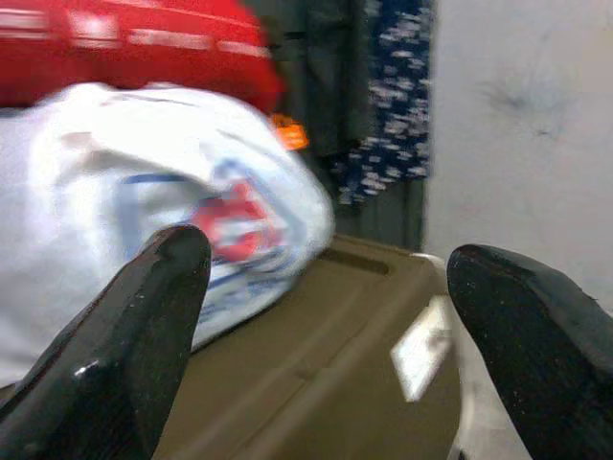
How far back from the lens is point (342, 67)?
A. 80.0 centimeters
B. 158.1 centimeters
A.
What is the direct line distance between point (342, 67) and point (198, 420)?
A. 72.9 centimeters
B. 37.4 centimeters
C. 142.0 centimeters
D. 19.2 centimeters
A.
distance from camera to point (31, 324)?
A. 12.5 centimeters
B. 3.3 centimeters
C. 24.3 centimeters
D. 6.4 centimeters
C.
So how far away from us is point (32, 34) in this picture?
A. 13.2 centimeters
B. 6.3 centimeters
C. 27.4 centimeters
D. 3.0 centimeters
C.
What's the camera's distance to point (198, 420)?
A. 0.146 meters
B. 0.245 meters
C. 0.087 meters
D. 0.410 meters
B.
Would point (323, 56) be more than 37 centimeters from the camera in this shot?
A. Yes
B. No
A.
